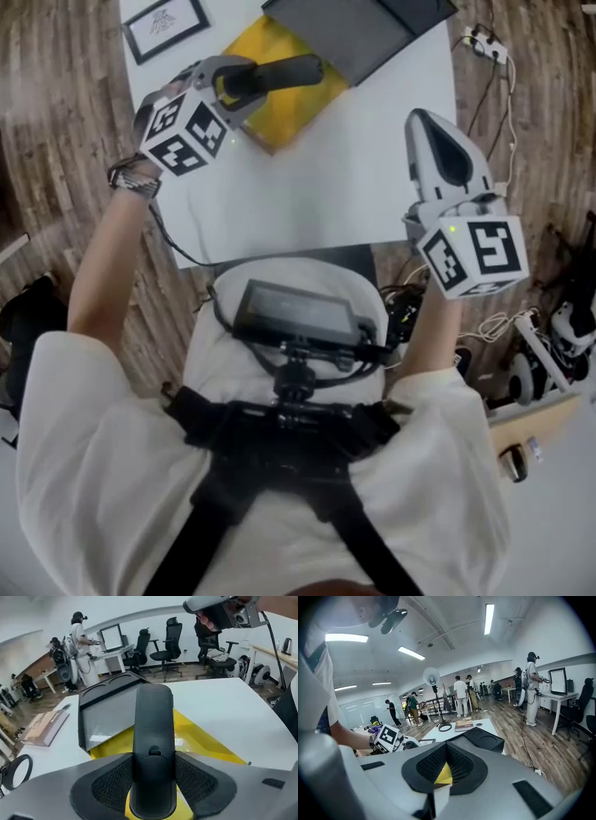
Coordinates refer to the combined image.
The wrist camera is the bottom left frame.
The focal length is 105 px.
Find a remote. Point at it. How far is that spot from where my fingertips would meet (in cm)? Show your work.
Where the fingertips would meet: at (160, 749), depth ≈ 11.0 cm
Remote: at (154, 722), depth ≈ 10.7 cm
Forward = object depth - fingertip depth = 10.7 - 11.0 = -0.3 cm
Right of the fingertips ≈ -0.7 cm
Down from the fingertips ≈ -3.1 cm
Distance = √(forward² + right² + down²) = √((-0.3)² + (-0.7)² + (-3.1)²) = 3.2 cm
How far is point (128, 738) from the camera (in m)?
0.23
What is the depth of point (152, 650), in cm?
257.8
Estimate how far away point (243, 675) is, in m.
1.68
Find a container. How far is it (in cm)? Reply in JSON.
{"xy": [106, 719], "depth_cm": 21.8}
